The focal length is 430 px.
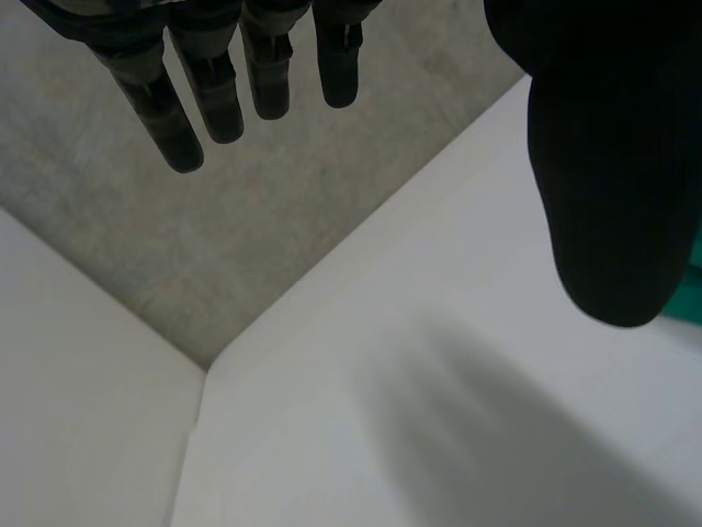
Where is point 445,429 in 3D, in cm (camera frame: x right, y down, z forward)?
(5.8, 10.1, 26.5)

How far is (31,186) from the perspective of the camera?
581 millimetres

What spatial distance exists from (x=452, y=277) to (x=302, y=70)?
0.403 metres

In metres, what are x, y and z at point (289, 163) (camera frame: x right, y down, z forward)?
(-0.094, -0.156, 0.645)

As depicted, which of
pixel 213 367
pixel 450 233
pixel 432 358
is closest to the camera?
pixel 432 358

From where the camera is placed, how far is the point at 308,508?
29.5 cm

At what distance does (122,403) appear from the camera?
48.2 centimetres

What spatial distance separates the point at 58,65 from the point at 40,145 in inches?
4.20

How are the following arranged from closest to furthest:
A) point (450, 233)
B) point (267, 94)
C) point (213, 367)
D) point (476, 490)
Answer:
point (267, 94) < point (476, 490) < point (450, 233) < point (213, 367)

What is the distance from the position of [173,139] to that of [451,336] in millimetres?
250

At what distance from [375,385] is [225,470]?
0.183 meters

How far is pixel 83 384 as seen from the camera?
1.504 feet

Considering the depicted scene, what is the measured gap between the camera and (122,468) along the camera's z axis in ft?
1.357

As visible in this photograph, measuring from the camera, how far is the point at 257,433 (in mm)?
420

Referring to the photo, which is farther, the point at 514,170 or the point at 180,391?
the point at 180,391

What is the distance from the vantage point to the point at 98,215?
60.9 cm

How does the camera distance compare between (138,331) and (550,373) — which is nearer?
(550,373)

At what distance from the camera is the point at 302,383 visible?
431 mm

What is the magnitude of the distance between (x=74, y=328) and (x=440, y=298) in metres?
0.437

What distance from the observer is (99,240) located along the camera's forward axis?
619 mm

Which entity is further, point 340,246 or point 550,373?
point 340,246

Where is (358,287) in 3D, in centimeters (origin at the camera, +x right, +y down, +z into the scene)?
(0.7, 2.3, 51.0)

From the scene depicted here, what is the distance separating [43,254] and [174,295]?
180mm
